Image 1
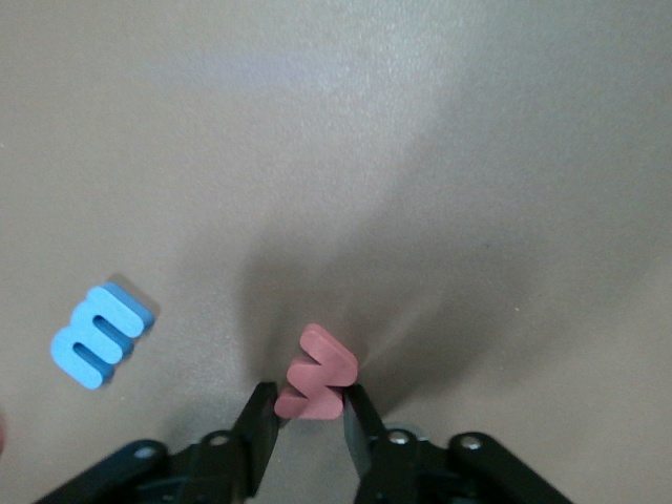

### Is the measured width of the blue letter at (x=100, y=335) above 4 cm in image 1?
No

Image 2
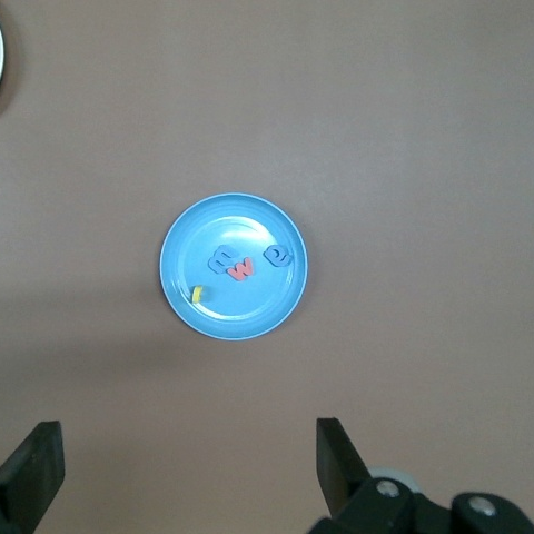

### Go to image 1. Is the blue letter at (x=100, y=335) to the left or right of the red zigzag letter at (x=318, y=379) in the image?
Left

